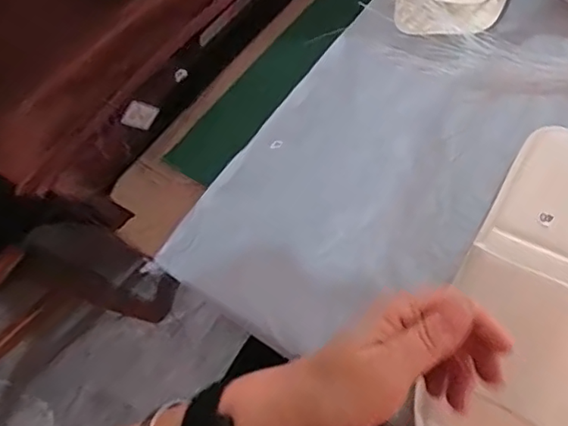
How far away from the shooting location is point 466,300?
0.942 ft

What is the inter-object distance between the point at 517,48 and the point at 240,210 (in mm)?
286

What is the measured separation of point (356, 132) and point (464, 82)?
0.109m

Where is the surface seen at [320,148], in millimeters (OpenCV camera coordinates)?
(34, -57, 487)

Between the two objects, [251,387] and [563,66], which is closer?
[251,387]

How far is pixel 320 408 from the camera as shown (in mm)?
292

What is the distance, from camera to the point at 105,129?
47.8 cm

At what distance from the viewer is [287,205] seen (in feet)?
1.563

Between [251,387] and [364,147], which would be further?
[364,147]

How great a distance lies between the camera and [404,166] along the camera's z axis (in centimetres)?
46.2

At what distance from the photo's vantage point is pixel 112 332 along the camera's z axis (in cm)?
123.7

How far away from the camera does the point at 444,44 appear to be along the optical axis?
484mm

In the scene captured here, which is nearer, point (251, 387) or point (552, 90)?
point (251, 387)

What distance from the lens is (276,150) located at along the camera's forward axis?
0.496 metres

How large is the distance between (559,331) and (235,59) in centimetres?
37.9

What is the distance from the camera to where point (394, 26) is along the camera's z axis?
512mm

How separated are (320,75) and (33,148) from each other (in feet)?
0.745

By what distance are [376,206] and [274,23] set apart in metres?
0.230

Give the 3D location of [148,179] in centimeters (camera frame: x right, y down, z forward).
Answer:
(-10.7, -3.3, 51.3)

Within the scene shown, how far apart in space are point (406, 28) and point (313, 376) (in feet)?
1.121

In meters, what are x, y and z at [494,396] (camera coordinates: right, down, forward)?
(0.136, 0.117, 0.357)
